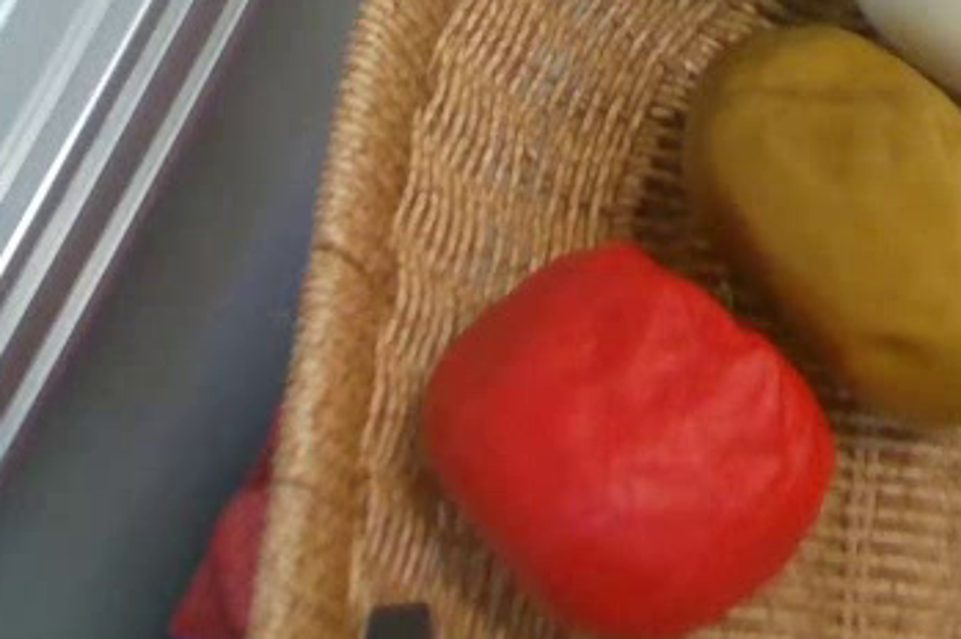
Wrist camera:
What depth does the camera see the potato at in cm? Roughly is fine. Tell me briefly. Around 31 cm.
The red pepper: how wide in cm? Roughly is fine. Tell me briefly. I'd say 6 cm.
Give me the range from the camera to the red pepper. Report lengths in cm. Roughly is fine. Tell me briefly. It's about 30 cm away.
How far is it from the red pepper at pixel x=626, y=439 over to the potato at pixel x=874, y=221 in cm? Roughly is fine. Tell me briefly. Best guess: 6 cm.
